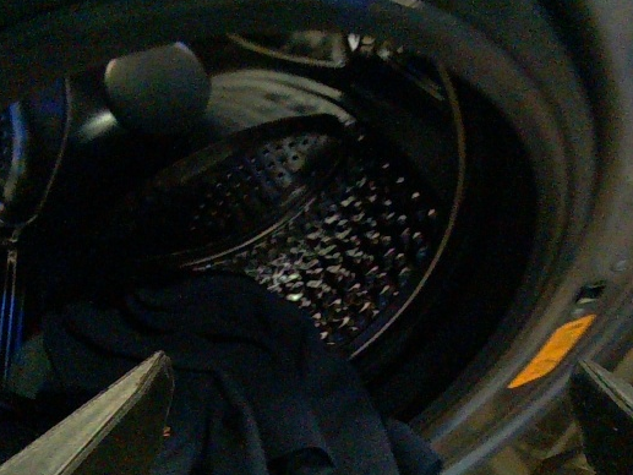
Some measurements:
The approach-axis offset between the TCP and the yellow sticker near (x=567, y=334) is 0.20 meters.
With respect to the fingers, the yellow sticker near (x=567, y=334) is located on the right.
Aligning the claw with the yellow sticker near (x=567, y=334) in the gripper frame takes 0.16 meters to the right and 0.14 meters down.
